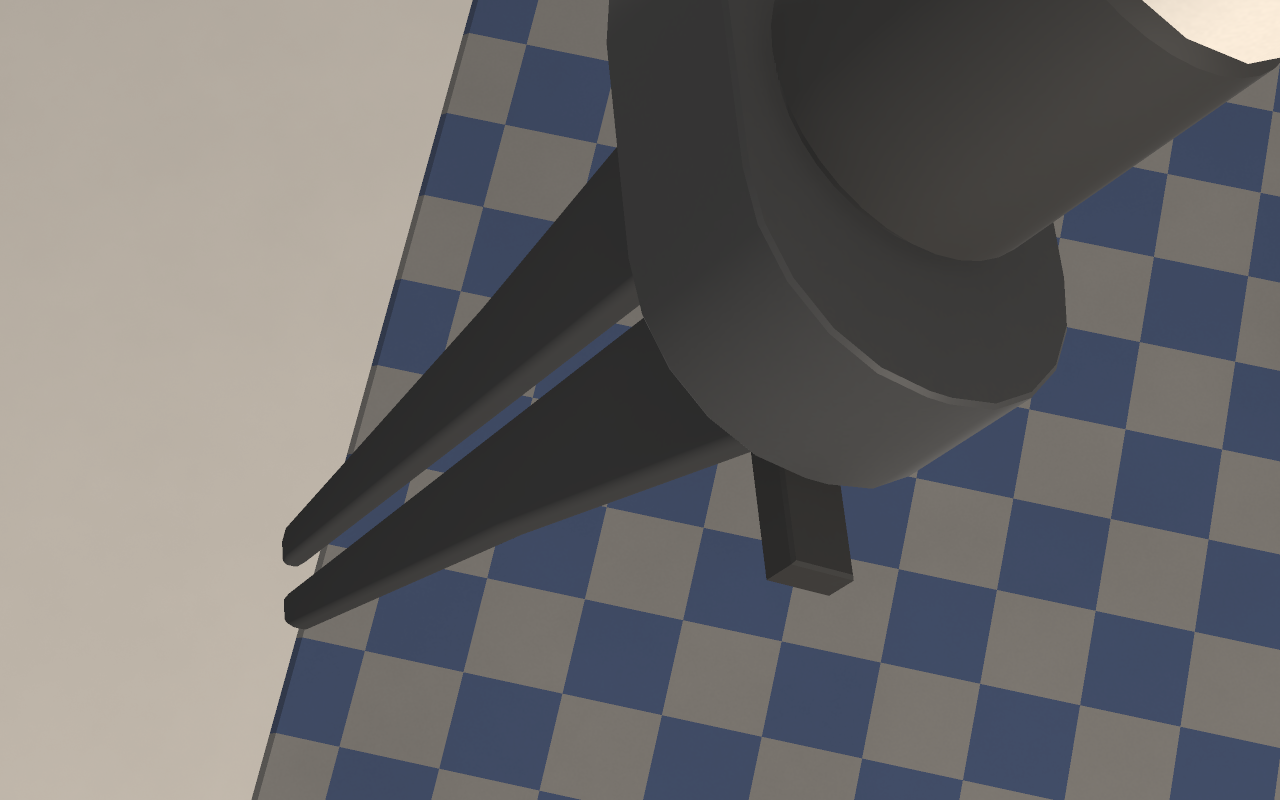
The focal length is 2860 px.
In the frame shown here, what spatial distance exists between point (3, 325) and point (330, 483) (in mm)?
1161

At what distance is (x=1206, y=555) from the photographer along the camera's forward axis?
31.32 inches

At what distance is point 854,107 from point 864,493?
17.98 inches

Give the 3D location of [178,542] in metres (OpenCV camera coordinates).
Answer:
(-0.249, 0.077, 1.543)

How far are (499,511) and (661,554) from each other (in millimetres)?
369

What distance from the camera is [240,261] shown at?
160.8 centimetres

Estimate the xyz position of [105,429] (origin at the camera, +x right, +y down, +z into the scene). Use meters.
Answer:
(-0.293, 0.016, 1.567)

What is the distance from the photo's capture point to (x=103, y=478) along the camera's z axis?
1557mm

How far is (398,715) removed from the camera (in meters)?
0.773

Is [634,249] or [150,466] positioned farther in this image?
[150,466]

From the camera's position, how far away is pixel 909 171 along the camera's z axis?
0.350 m

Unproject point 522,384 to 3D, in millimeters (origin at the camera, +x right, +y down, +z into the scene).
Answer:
(-18, -2, 433)

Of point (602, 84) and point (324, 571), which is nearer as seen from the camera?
point (324, 571)

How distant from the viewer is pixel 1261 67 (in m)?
0.338

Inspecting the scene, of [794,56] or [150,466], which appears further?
[150,466]

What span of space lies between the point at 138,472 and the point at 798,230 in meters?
1.244

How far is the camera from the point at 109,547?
60.69 inches

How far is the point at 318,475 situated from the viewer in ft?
5.117

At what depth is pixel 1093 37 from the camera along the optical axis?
0.329 m

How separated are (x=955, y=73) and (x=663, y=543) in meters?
0.462

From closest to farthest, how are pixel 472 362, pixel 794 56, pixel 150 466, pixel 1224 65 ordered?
pixel 1224 65
pixel 794 56
pixel 472 362
pixel 150 466

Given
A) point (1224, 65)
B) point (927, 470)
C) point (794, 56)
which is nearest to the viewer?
point (1224, 65)
